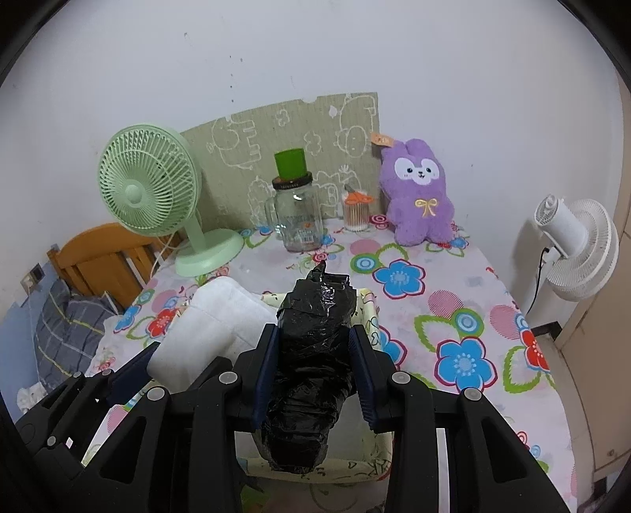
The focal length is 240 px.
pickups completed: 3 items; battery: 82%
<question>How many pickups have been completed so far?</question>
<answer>3 items have been picked up so far.</answer>
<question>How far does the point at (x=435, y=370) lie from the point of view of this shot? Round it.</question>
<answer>Depth: 0.23 meters.</answer>
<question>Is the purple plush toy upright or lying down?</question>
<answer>Upright</answer>
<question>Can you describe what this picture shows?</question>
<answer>A black gripper is over a table with a flowered cloth, where a black plastic-wrapped bundle sits at a basket, with two fans, a glass jar and a purple plush toy around it.</answer>
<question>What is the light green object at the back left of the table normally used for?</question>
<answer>Blowing air to cool people</answer>
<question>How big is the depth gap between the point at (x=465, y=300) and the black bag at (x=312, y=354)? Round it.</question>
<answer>Around 0.19 meters deeper.</answer>
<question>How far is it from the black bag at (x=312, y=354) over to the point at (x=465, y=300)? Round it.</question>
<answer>I get 0.29 meters.</answer>
